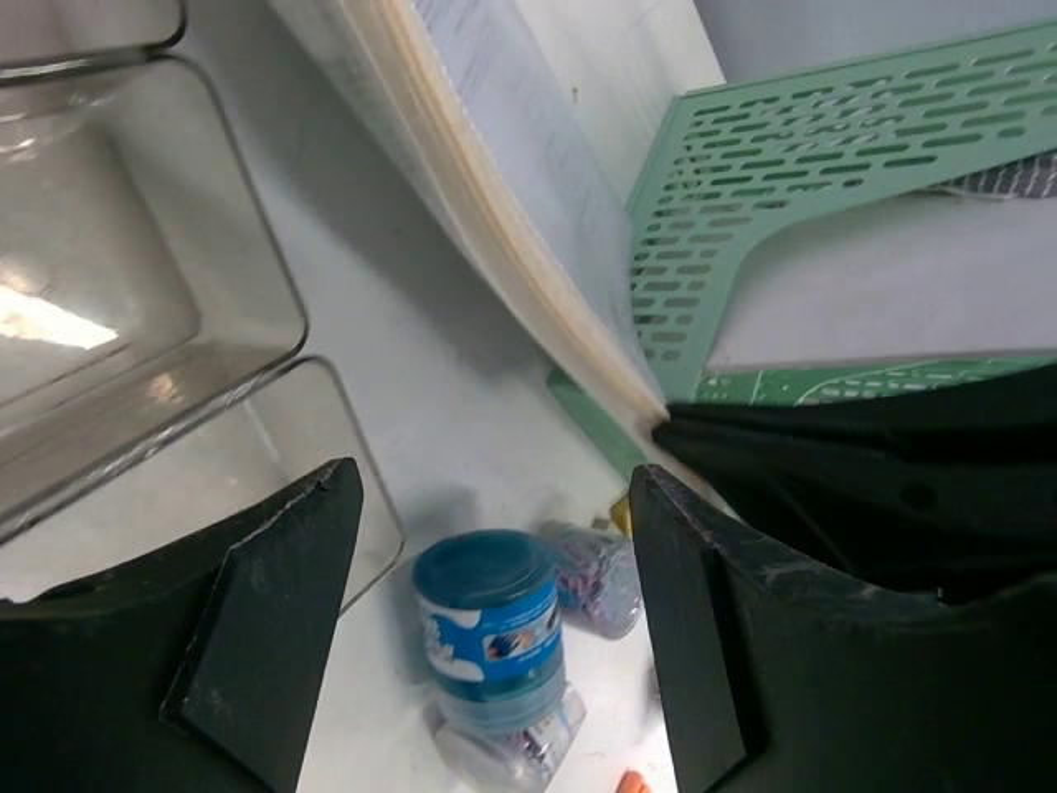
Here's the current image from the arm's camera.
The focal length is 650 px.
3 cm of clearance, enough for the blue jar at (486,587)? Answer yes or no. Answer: No.
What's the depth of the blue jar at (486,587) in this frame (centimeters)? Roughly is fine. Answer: About 27 cm.
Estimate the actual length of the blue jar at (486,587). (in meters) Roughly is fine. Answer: About 0.09 m.
